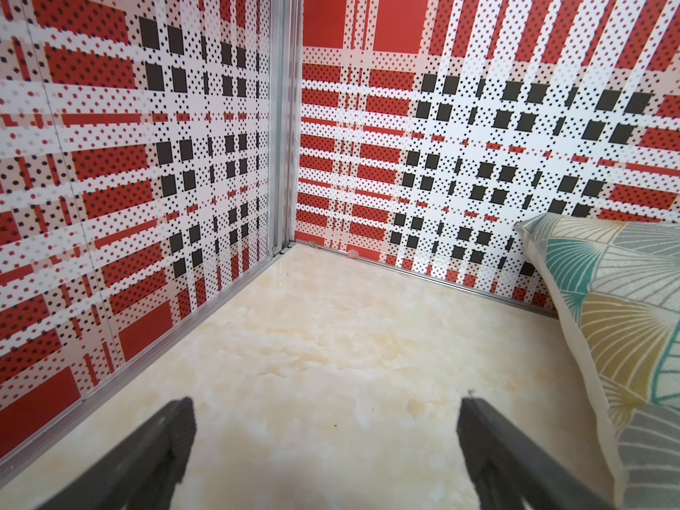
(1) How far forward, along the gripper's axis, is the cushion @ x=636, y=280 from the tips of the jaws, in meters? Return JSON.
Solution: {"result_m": 0.149}
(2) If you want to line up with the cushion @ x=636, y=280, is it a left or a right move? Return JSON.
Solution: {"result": "right"}
